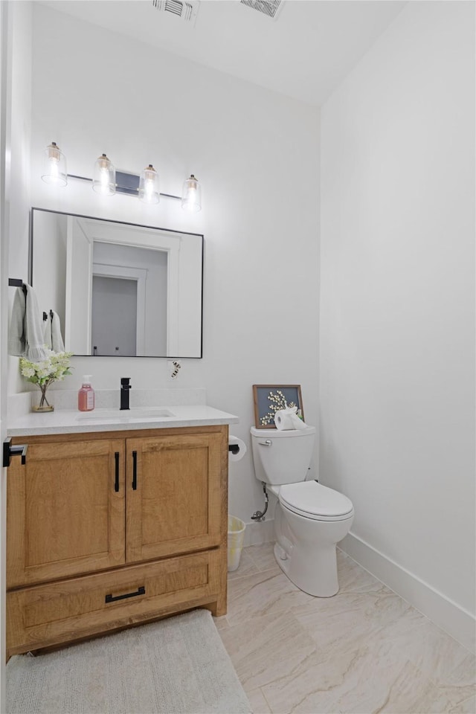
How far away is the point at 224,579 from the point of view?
170 cm

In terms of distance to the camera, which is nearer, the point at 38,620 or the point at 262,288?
the point at 38,620

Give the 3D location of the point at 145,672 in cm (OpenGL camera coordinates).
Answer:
(-34, -117, -136)

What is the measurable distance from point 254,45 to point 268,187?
2.49 feet

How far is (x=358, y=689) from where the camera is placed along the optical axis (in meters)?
1.32

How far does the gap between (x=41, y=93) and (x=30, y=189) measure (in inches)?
20.9

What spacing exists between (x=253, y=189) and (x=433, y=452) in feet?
6.18

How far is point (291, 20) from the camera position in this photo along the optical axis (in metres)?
1.99

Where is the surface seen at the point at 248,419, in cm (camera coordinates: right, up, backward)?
(6, -41, -238)

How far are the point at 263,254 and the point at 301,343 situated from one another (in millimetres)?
658

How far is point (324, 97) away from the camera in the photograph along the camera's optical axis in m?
2.53

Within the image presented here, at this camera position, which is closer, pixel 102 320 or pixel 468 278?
pixel 468 278

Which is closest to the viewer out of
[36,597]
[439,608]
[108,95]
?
[36,597]

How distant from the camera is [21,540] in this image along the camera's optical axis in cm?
136

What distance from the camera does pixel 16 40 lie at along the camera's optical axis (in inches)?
61.2

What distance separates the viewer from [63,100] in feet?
6.48

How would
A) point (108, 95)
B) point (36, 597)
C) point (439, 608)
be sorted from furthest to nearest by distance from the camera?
point (108, 95) → point (439, 608) → point (36, 597)

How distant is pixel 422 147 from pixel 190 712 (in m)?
2.52

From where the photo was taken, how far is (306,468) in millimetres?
2258

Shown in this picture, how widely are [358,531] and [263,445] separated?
753 mm

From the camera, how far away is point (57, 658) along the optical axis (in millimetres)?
1413

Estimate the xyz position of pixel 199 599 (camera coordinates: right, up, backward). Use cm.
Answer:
(-17, -109, -166)
